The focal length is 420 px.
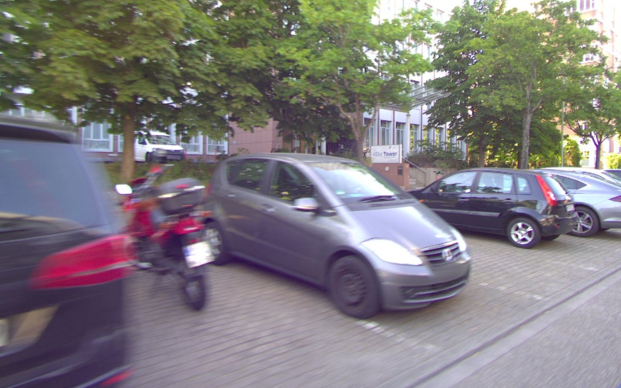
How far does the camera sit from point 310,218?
461cm

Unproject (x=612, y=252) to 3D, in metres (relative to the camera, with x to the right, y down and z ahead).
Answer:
(5.48, 1.01, 7.77)

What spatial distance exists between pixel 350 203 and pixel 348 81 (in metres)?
9.41

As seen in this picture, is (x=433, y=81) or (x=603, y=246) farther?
(x=433, y=81)

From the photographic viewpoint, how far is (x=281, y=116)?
16857mm

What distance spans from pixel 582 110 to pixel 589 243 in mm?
22215

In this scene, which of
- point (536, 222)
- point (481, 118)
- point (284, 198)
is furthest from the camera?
point (481, 118)

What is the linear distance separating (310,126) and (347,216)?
12.0 m

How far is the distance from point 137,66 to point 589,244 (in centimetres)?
1118

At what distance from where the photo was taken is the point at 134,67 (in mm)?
12289

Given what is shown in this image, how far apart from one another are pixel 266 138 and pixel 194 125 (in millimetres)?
12992

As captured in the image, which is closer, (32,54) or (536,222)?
(536,222)

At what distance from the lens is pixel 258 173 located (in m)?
5.54

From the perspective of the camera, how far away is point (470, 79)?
955 inches

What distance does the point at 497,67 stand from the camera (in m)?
23.2

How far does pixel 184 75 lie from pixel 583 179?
405 inches

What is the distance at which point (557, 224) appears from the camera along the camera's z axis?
769 cm

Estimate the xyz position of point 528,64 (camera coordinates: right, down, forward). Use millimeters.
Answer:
(11739, -6715, 22343)

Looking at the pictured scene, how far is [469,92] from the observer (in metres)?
25.7

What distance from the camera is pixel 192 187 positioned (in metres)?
3.85

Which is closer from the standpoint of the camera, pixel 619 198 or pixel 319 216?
pixel 319 216

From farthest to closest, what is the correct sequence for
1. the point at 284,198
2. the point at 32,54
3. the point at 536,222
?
the point at 32,54
the point at 536,222
the point at 284,198

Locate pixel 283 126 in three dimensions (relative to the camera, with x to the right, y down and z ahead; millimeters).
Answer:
(-1097, -2564, 16266)
